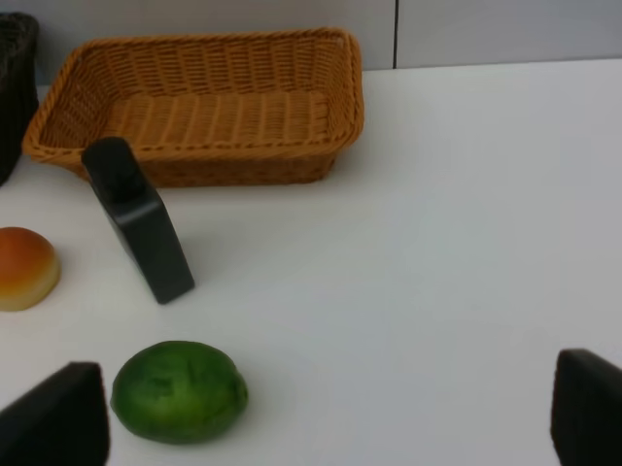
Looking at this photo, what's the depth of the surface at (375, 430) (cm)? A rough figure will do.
~38cm
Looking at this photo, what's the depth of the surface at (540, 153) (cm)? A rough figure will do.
~56cm
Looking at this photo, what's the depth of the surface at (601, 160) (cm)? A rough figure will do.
~54cm
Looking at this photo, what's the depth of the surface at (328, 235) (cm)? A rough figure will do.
~51cm
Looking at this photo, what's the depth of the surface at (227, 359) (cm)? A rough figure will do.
~38cm
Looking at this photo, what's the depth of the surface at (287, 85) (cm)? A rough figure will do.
~63cm
